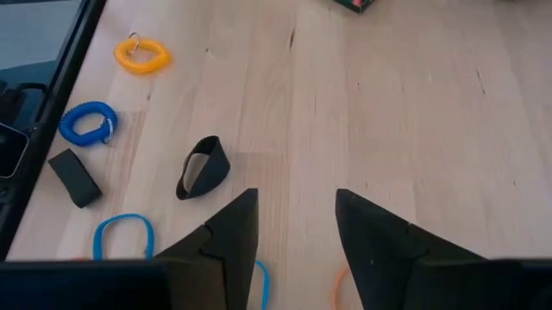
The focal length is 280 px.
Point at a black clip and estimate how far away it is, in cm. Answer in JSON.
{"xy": [203, 168], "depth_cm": 21.8}
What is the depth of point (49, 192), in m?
0.25
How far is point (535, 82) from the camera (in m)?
0.23
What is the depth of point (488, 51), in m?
0.25
